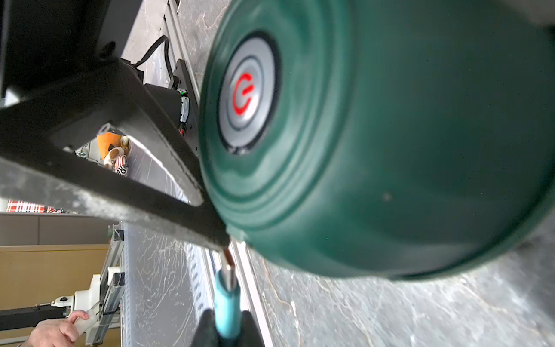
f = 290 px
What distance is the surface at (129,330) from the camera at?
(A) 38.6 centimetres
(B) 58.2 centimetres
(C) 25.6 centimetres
B
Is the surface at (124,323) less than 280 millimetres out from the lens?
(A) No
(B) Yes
A
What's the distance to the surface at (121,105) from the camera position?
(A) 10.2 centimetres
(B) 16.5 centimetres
A
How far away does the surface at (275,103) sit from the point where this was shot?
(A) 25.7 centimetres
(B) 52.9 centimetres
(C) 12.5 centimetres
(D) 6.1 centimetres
D
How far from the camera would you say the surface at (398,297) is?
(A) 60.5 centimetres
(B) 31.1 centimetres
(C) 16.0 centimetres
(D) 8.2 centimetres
C
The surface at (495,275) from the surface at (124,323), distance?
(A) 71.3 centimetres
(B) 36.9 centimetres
A
